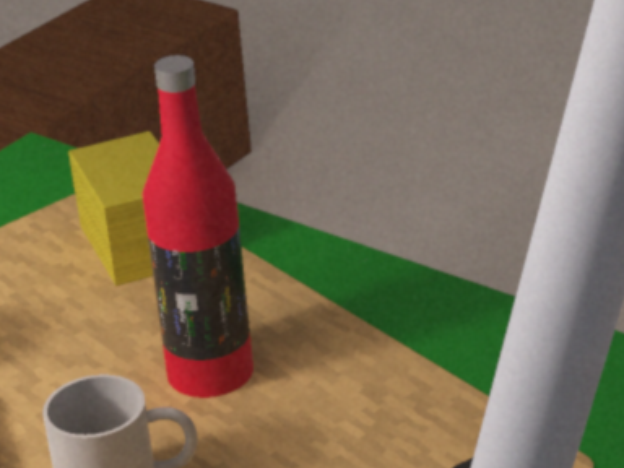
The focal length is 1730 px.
The estimated depth of the mug seen at <111, 460> from the camera is 1.33 m.
In this image, the depth of pixel <47, 418> is roughly 1.34 m.
Of pixel <190, 423> and the box seen at <116, 202>, the one nearer the lens is pixel <190, 423>.
Of the two, pixel <197, 348> and pixel <140, 135>, the one nearest the camera is pixel <197, 348>.
